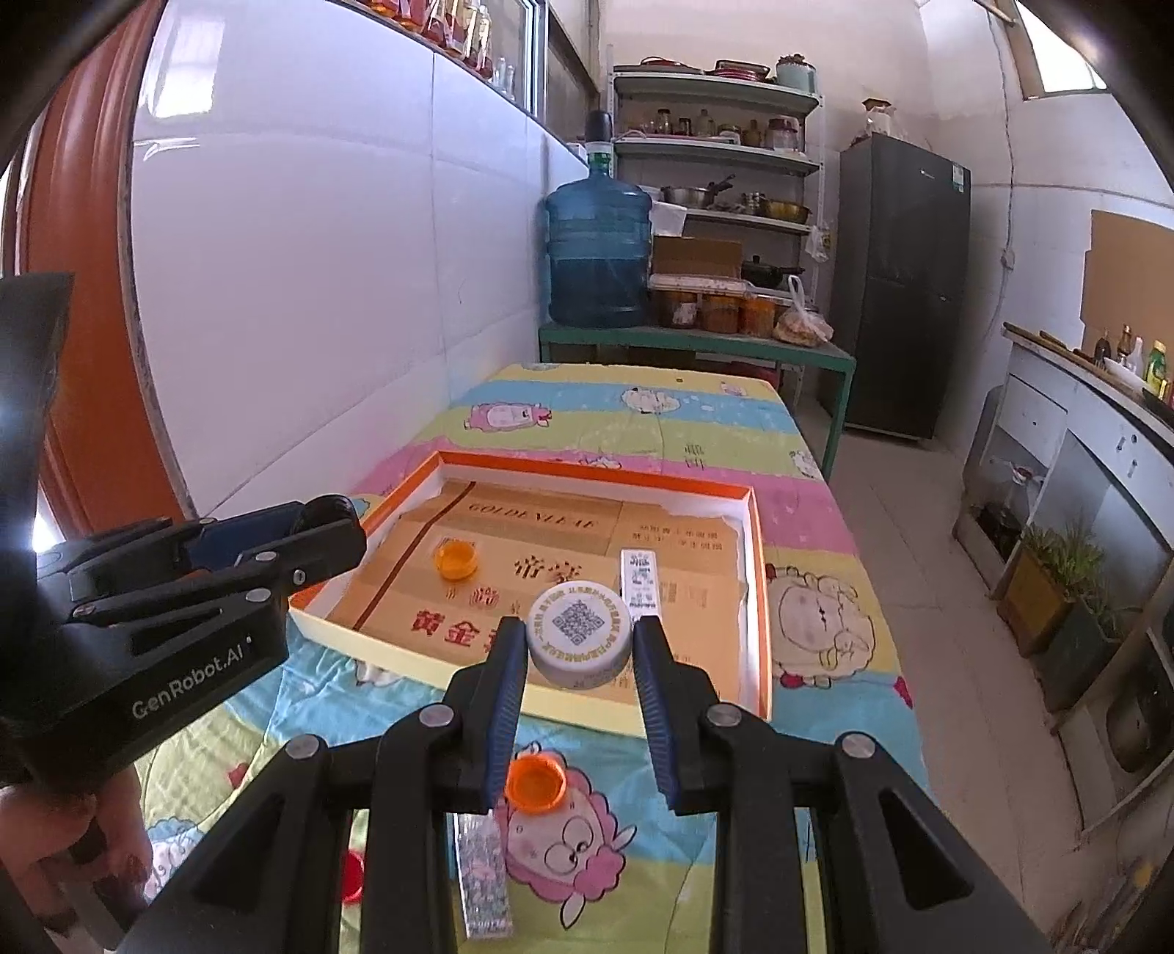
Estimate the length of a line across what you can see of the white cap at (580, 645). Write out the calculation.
Physical span ≈ 3.1 cm
Endpoints: (575, 580), (585, 690)
Span in the image = √((585 − 575)² + (690 − 580)²) = 110 px
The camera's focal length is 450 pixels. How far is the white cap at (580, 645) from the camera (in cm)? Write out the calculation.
Depth = focal length × physical span / span in the image = 450 × 3.1 / 110 = 12.7 cm
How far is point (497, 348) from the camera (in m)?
0.816
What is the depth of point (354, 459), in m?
0.447
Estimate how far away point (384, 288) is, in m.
0.445
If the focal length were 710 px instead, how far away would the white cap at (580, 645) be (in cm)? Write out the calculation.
Depth = focal length × physical span / span in the image = 710 × 3.1 / 110 = 20.0 cm
